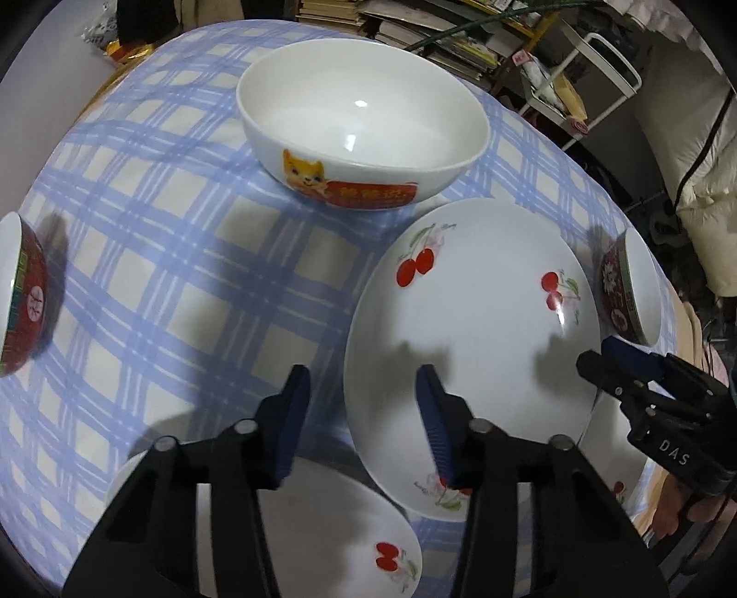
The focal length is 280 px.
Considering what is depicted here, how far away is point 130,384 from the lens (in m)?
0.11

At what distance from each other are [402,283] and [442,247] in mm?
34

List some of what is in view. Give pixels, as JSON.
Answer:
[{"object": "small red bowl", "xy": [20, 294]}]

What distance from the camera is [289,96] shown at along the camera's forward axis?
0.13m

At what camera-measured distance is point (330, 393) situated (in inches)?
5.29

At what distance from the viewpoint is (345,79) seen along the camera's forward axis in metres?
0.14

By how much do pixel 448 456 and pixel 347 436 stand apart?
0.07m

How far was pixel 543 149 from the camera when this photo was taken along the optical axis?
224 millimetres

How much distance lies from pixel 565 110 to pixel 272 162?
790 millimetres

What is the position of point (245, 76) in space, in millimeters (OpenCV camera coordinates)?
(-60, -113, 101)

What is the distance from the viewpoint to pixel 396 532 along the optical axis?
11.4 cm

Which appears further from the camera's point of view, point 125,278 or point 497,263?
point 497,263

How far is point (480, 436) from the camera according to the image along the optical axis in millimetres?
71

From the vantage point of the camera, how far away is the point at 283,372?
0.437 feet

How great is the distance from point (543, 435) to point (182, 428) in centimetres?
22.8

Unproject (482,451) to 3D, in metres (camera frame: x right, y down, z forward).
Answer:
(0.033, 0.044, 0.068)

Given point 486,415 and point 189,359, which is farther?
point 486,415

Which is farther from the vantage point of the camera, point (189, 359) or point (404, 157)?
point (404, 157)
